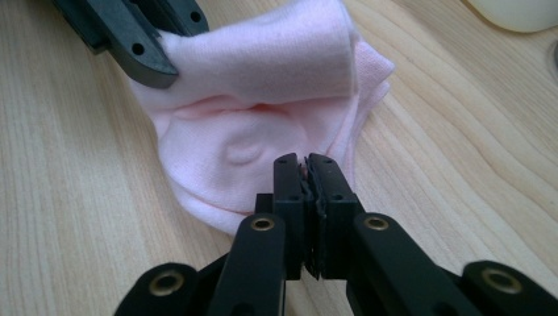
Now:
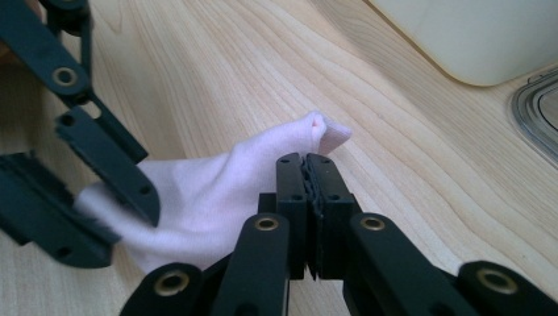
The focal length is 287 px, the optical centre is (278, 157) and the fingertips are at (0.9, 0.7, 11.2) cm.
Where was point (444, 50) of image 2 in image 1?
out of view
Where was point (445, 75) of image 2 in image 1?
[482, 20]
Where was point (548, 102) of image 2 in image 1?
out of view
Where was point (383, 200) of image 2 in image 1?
[410, 142]
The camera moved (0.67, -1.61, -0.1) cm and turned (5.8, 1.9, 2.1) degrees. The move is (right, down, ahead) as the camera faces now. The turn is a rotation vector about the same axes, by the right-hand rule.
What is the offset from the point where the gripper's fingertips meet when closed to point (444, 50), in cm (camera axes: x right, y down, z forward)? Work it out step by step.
Match in image 1: out of view, so can't triangulate
Depth by eye ~ 17.7 cm
Right of the camera = (x - centre x) * depth / focal length = (444 - 278) * 17.7 / 287 = 10.2 cm
Down from the camera = (y - centre y) * depth / focal length = (50 - 157) * 17.7 / 287 = -6.6 cm
Offset = (right, down, depth) - fingertips = (10.2, -6.6, 17.7) - (0.9, 0.7, 11.2) = (9.3, -7.3, 6.5) cm
Would the fingertips close on that exact spot? no
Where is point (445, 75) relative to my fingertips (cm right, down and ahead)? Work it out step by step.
Match in image 1: (482, 20)
Lens distortion: small
Corrected for the turn = (482, 20) rotated by (-5.8, -1.9, -2.1) degrees = (456, 50)
Parallax in y = 50 - 75 = -25 px
Pixels from centre = 50 - 157 = -107 px
Depth = (focal length * move down - pixels from centre * move ahead) / parallax = (287 * (-1.61) - (-107) * (-0.1)) / (-25) = (-462.07 - 10.7) / (-25) = -472.77 / (-25) = 18.9 cm
Right of the camera = (x - centre x) * depth / focal length = (445 - 278) * 18.9 / 287 = 11.0 cm
Down from the camera = (y - centre y) * depth / focal length = (75 - 157) * 18.9 / 287 = -5.4 cm
Offset = (right, down, depth) - fingertips = (11.0, -5.4, 18.9) - (0.9, 0.7, 11.2) = (10.1, -6.1, 7.7) cm
Would the fingertips close on that exact spot? no
